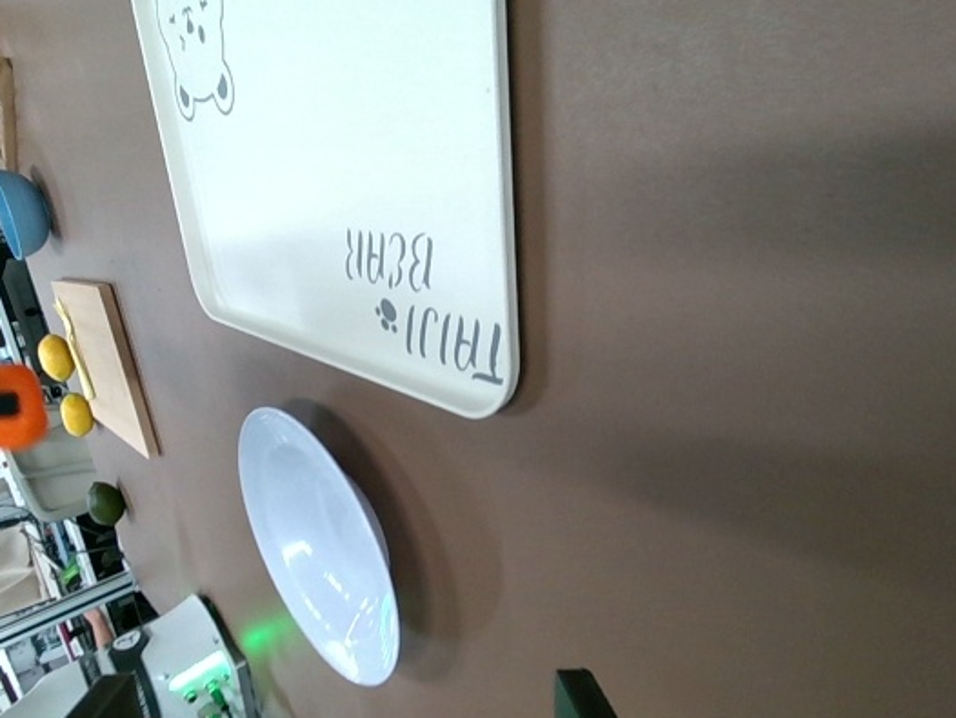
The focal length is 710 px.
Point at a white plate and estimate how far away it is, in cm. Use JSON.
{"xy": [311, 520], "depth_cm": 56.5}
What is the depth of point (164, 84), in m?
0.54
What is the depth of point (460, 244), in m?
0.33
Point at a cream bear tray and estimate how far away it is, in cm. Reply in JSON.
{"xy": [331, 117], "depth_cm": 37.9}
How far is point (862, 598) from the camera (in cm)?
22.8
